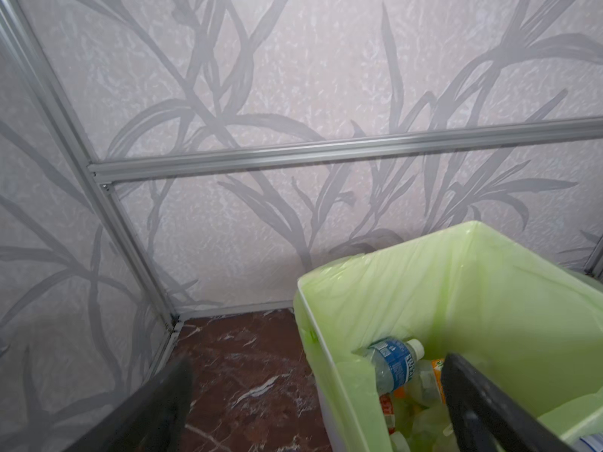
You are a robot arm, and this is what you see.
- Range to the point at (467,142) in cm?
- Approximately 47.0 cm.
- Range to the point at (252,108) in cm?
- Approximately 47.6 cm.
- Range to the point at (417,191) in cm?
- Approximately 56.7 cm.
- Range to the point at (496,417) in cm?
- Approximately 6.3 cm.
